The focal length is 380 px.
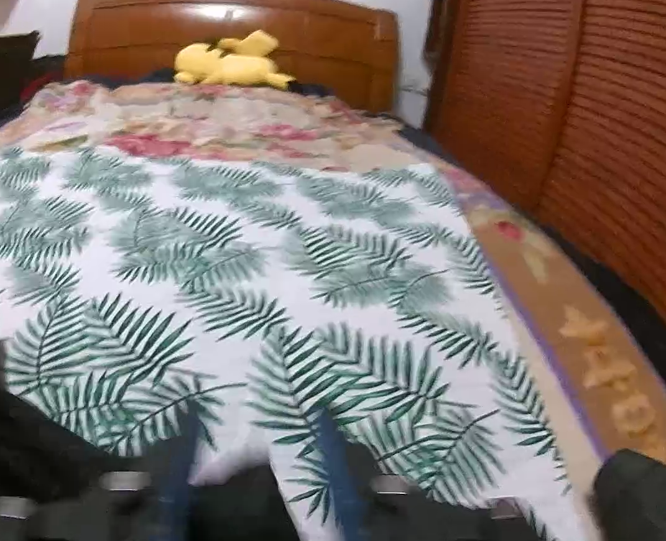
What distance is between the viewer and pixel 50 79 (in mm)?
1131

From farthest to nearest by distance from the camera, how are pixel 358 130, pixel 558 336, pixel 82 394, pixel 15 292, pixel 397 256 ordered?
pixel 358 130
pixel 397 256
pixel 558 336
pixel 15 292
pixel 82 394

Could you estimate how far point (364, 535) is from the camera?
65 millimetres

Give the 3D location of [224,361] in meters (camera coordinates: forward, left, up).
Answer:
(0.268, 0.079, -0.067)

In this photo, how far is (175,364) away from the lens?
0.255 m

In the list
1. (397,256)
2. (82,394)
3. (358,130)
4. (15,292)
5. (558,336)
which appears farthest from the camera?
(358,130)

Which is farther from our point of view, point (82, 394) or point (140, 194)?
point (140, 194)

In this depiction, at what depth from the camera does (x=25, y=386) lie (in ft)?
0.648

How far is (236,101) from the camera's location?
1.165m

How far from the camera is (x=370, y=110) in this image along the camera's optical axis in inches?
62.88

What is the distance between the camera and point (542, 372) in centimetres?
32.1

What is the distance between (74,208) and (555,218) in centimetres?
87.7

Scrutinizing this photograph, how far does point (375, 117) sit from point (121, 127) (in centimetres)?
93.6

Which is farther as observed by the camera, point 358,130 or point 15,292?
point 358,130

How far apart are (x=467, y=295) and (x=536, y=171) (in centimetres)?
57.1

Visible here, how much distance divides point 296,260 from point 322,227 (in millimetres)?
91

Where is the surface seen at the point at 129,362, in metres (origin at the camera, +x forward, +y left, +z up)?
(0.245, 0.147, -0.066)

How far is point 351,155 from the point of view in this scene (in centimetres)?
82.5

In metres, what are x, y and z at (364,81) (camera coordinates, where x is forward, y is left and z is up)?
(1.541, -0.170, 0.826)

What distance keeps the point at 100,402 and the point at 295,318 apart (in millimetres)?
175

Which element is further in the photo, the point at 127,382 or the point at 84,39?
the point at 84,39

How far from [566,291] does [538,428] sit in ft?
0.712

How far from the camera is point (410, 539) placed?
0.060 m
